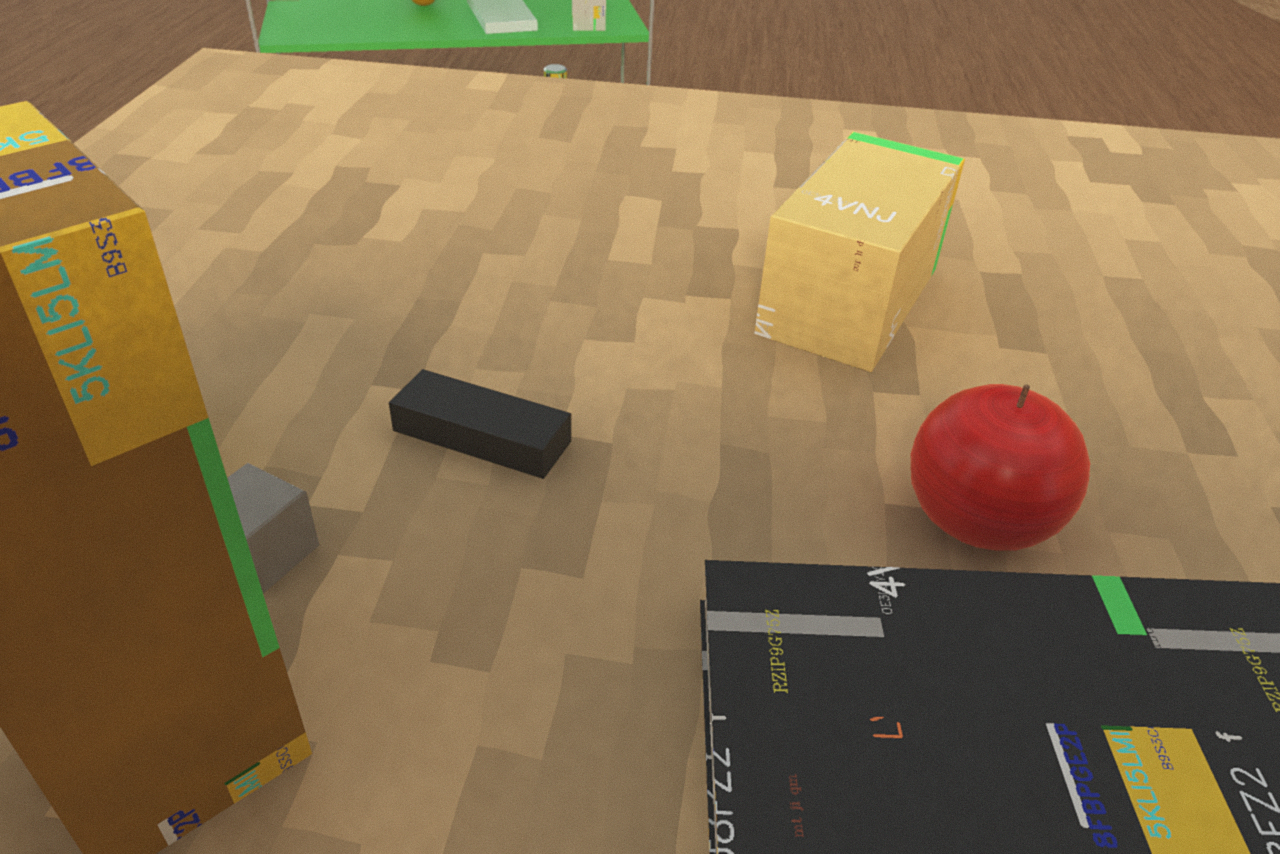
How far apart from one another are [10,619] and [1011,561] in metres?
0.364

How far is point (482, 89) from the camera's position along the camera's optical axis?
80.9 centimetres

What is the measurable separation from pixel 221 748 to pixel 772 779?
173 millimetres

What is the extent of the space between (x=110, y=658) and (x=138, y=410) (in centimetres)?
7.5

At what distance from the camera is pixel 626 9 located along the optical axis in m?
2.291

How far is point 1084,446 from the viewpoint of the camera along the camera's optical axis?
40.1cm

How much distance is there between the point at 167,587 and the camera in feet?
0.860

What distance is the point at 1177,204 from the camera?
69.7 cm

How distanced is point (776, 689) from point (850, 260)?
0.789ft

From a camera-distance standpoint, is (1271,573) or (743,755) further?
(1271,573)

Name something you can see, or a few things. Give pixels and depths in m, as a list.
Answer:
- box (856, 248): 0.490 m

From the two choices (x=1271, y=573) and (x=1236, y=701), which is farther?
(x=1271, y=573)

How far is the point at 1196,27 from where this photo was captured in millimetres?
4007

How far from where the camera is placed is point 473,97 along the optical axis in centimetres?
79.5

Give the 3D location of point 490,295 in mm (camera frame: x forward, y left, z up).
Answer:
(570, 86, 76)

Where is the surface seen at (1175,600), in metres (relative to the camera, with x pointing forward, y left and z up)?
(0.378, -0.205, -0.067)

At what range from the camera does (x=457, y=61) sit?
3.377m

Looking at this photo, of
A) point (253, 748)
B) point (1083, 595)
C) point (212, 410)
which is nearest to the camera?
point (253, 748)
